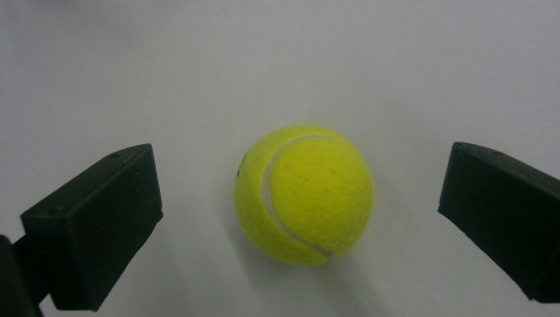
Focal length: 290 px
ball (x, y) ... (304,194)
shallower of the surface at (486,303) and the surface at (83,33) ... surface at (486,303)
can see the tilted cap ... False
